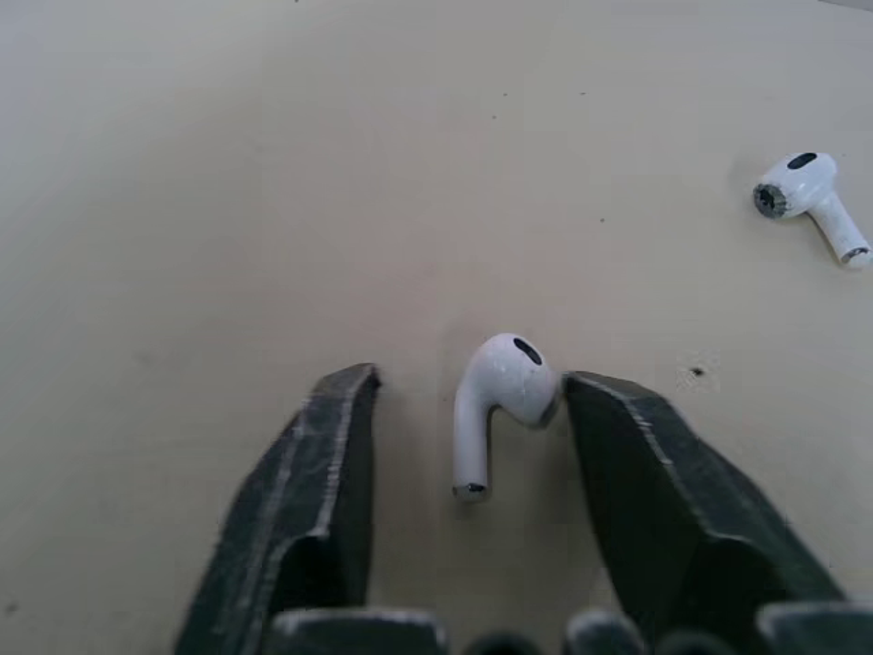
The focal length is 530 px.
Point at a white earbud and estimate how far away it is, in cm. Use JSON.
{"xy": [494, 401], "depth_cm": 9.6}
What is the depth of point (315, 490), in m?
0.062
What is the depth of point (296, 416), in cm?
7.4
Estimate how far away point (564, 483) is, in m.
0.098
